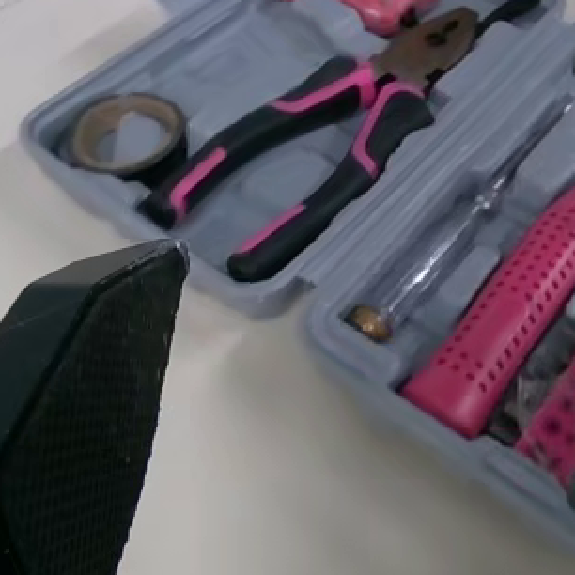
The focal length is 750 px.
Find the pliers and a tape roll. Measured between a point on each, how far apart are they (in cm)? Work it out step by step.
Pliers: pixel (389, 85), depth ≈ 27.8 cm
Tape roll: pixel (104, 143), depth ≈ 26.6 cm
Difference in the image plane ≈ 10.5 cm
Depth difference = 27.8 − 26.6 = 1.2 cm
Total distance = √(difference in the image plane² + depth difference²) = √(10.5² + 1.2²) = 10.6 cm
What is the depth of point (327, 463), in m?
0.205
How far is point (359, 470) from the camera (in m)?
0.204
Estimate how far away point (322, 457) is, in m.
0.206
